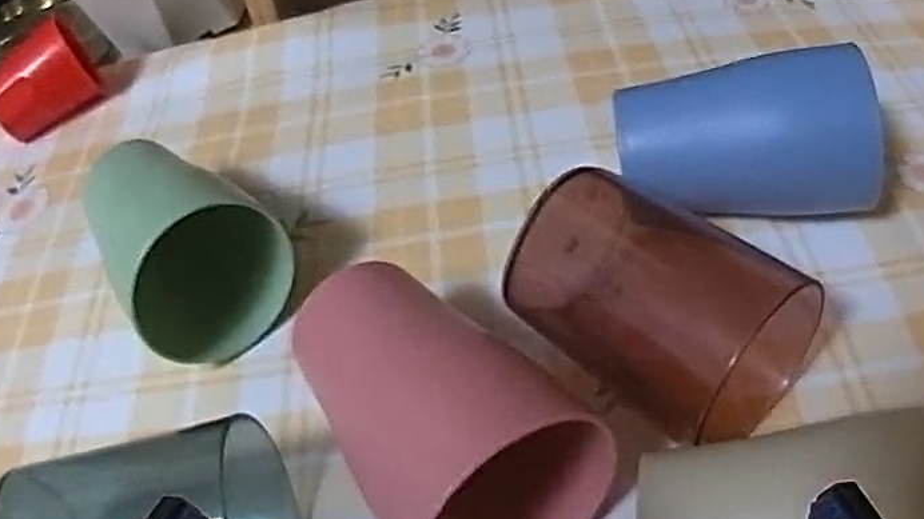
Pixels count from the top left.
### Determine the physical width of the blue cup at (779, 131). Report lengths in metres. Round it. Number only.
0.06

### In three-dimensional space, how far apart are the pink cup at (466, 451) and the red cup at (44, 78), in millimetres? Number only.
388

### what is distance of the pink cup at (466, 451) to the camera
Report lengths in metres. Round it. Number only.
0.21

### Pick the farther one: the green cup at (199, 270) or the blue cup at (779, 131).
green cup

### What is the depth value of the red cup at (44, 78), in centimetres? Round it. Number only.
43

